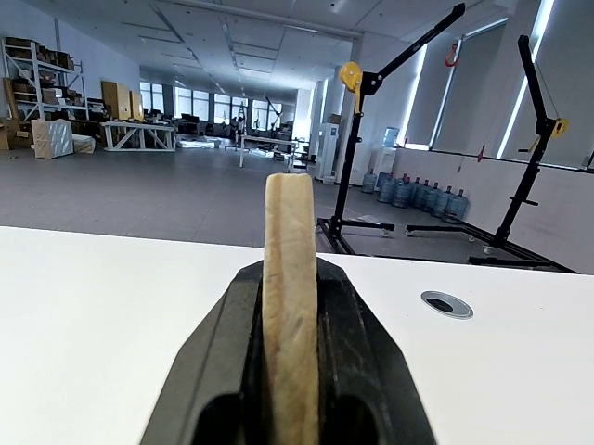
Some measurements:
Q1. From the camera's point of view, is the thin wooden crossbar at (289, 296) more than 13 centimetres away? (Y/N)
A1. N

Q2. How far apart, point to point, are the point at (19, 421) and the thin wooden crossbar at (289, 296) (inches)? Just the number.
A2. 8.2

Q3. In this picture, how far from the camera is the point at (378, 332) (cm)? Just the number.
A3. 6.1

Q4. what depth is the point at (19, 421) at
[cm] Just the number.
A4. 15.9

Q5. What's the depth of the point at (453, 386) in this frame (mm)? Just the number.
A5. 231

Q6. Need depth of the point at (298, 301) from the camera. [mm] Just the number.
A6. 62

